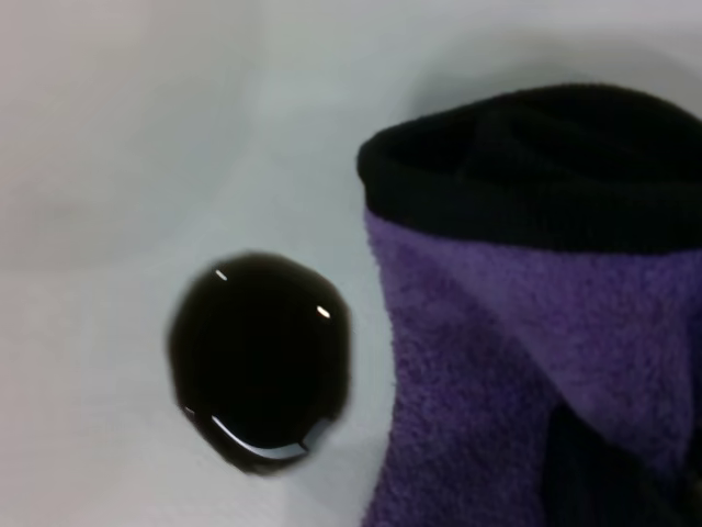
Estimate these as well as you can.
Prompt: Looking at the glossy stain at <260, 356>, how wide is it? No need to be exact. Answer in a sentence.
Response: To fit around the glossy stain at <260, 356>, the fingers should spread 4 cm.

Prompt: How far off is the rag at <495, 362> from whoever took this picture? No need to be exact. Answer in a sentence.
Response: The rag at <495, 362> is at a depth of 10 cm.

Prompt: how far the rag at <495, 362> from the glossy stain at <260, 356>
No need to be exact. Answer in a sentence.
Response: The real-world distance between the rag at <495, 362> and the glossy stain at <260, 356> is approximately 5 cm.

